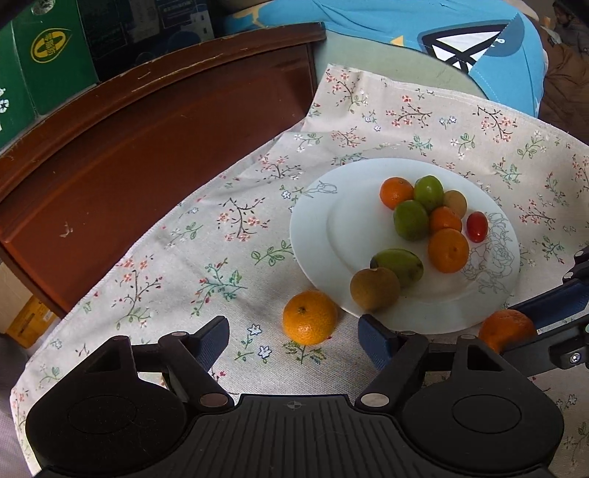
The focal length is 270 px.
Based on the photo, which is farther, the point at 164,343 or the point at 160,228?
the point at 160,228

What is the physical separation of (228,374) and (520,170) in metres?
0.387

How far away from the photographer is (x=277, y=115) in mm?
332

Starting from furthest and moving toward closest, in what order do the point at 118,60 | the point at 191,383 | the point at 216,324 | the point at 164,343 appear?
the point at 118,60 > the point at 216,324 > the point at 164,343 > the point at 191,383

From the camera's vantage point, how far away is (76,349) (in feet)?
0.583

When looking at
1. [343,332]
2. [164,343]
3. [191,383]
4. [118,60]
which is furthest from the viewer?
[118,60]

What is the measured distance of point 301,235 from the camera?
219 millimetres

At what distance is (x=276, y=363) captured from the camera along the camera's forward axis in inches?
6.48

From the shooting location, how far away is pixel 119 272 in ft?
0.739

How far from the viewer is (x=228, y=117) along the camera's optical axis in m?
0.277

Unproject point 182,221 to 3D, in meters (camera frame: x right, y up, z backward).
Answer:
(-0.115, 0.033, -0.262)

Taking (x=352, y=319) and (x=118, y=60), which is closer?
(x=352, y=319)

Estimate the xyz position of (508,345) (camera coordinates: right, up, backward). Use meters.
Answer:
(0.097, -0.042, -0.093)

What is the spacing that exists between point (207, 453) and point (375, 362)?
9.5 centimetres

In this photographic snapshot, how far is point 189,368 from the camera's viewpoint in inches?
3.00

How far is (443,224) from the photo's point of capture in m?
0.192

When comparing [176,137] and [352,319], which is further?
[176,137]

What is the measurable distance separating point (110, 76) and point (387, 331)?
1.759 feet

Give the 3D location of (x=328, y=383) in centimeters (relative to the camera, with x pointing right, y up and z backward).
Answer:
(2.0, -7.8, -15.2)

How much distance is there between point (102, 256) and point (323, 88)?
334 mm

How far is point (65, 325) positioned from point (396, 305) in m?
0.294

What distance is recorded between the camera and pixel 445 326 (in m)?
0.150

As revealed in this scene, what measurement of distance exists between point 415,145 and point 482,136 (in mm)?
94
